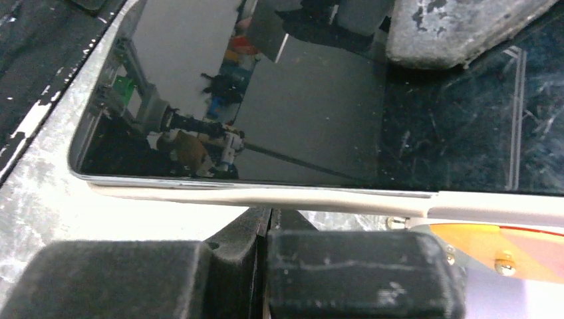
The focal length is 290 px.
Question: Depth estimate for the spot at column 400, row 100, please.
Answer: 5.8 centimetres

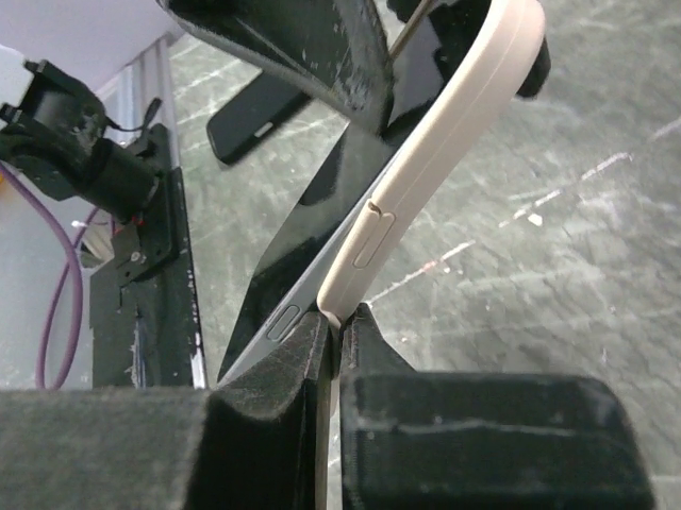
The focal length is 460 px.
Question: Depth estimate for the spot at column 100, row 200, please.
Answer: 44.0 centimetres

